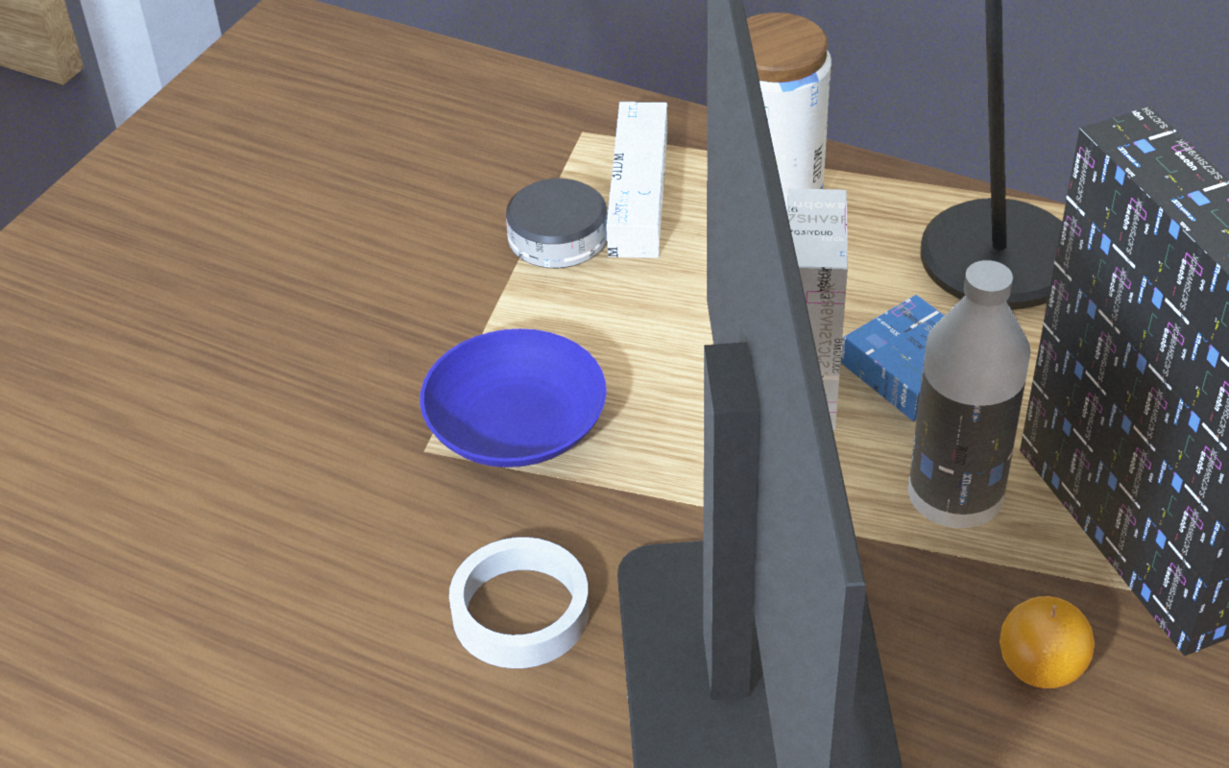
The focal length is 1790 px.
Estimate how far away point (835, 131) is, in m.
2.777
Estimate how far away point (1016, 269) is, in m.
1.449
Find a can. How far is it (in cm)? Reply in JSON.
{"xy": [557, 223], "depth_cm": 148.3}
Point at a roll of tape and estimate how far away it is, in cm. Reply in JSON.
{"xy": [524, 644], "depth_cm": 119.2}
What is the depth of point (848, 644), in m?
0.738
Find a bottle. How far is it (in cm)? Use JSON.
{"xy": [970, 403], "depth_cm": 119.3}
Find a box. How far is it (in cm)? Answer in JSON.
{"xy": [638, 180], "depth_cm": 151.9}
